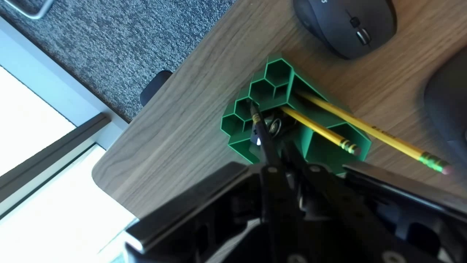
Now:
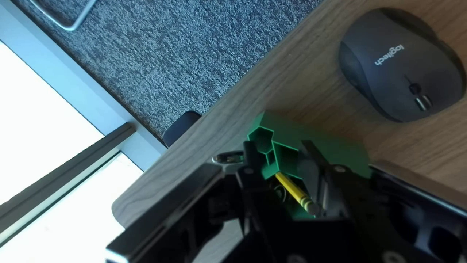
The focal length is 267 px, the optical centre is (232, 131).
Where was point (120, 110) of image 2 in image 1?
[94, 100]
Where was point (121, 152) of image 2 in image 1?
[96, 144]
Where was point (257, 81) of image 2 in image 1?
[224, 31]
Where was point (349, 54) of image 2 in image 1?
out of view
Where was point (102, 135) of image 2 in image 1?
[75, 126]
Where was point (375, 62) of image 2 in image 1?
[322, 0]
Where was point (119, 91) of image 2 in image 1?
[91, 81]
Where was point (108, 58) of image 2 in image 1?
[78, 47]
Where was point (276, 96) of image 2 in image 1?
[241, 45]
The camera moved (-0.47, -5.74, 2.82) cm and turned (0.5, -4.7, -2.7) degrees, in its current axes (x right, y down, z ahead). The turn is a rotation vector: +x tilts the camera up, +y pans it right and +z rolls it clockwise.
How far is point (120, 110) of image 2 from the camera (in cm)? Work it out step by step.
Same point in image 1: (94, 100)
Lens distortion: small
With the camera's turn undone = (94, 100) rotated by (-0.5, 4.7, 2.7) degrees = (122, 98)
Disparity in y = 98 - 110 = -12 px
Pixels from centre = 98 - 131 = -33 px
Depth = (focal length * move down - pixels from centre * move ahead) / disparity = (267 * (-5.74) - (-33) * 2.82) / (-12) = (-1532.58 - (-93.06)) / (-12) = -1439.52 / (-12) = 120.0 cm
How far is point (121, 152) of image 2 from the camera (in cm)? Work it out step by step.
Same point in image 1: (96, 144)
Lens distortion: small
With the camera's turn undone = (96, 144) rotated by (-0.5, 4.7, 2.7) degrees = (122, 140)
Disparity in y = 140 - 152 = -12 px
Pixels from centre = 140 - 131 = 9 px
Depth = (focal length * move down - pixels from centre * move ahead) / disparity = (267 * (-5.74) - 9 * 2.82) / (-12) = (-1532.58 - 25.38) / (-12) = -1557.96 / (-12) = 129.8 cm
